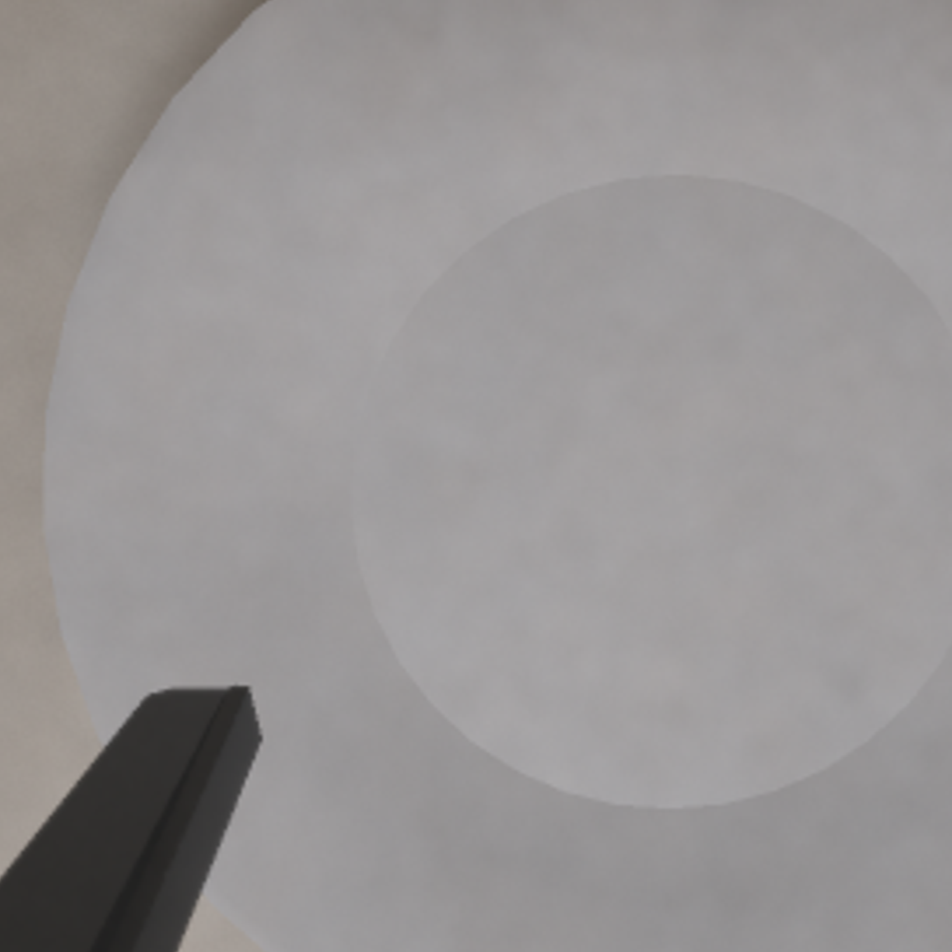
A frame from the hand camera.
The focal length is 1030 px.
Q: To center the gripper on the spot at pixel [299, 922], go left or right?
A: left
Q: Ignoring left-right and up-down, how far ahead of the fingers along the gripper's axis is the plate at [670, 460]? Round it.
A: around 10 centimetres
Q: What's the distance from the claw tips to the spot at pixel [607, 516]? Round it.
A: around 10 centimetres
Q: Using the camera on my hand, how far up or down is the spot at pixel [299, 922] from where I point? Round it.
A: 10 centimetres down
